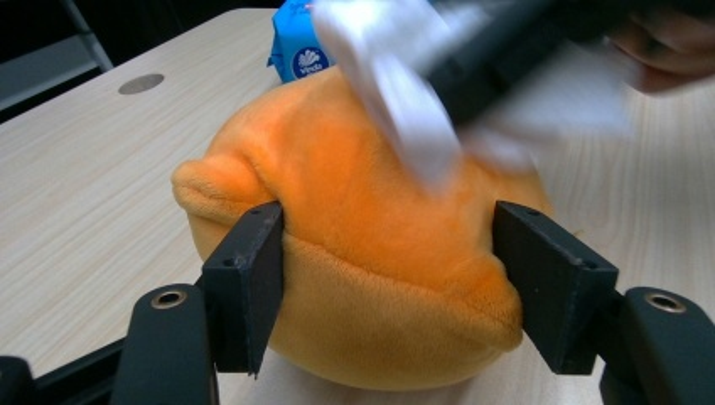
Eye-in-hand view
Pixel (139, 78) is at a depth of 42 centimeters.
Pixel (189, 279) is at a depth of 20 centimeters.
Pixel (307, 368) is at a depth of 10 centimeters.
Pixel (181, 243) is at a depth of 22 centimeters.
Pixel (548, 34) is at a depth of 8 centimeters.
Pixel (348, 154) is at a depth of 8 centimeters.
